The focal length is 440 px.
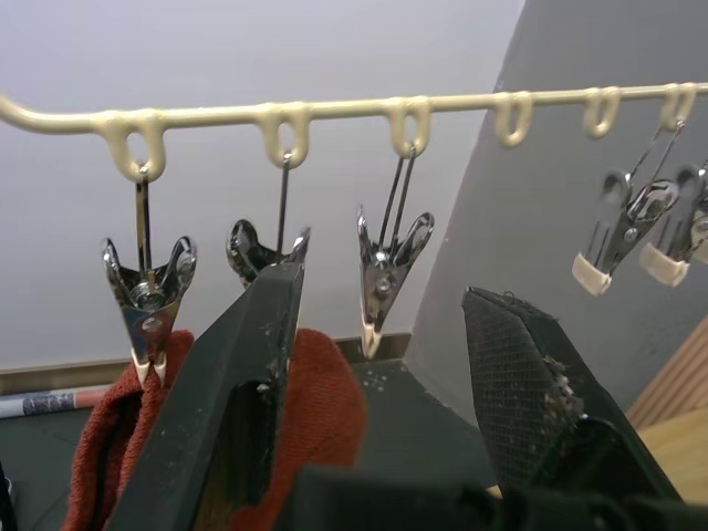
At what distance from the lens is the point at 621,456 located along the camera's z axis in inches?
2.41

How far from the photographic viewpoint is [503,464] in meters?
0.078

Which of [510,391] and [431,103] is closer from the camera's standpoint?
[510,391]

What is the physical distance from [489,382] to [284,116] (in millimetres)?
103

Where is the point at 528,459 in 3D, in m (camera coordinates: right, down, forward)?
(0.029, 0.032, 0.071)

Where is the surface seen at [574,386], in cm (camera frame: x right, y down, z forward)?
(3.4, 1.9, 6.7)

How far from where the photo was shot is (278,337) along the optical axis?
0.233 ft

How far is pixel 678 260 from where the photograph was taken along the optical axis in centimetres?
20.8

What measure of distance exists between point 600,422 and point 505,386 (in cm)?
2.0

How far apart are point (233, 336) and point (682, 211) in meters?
0.214

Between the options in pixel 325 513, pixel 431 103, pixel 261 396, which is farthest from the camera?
pixel 431 103

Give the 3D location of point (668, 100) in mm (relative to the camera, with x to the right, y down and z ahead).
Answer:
(134, -70, 184)

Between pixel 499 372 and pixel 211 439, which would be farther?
pixel 499 372

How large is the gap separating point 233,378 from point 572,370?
0.053 meters

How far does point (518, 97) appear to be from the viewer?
0.517 ft

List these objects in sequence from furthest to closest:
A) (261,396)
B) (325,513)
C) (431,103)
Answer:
1. (431,103)
2. (261,396)
3. (325,513)

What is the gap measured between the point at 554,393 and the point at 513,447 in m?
0.015

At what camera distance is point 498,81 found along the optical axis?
91.0cm

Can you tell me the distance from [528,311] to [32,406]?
1.107 meters

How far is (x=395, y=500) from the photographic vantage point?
0.150 feet

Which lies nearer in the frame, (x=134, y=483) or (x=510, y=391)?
(x=134, y=483)

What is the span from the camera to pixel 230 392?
61 millimetres

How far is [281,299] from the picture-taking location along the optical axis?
80 mm
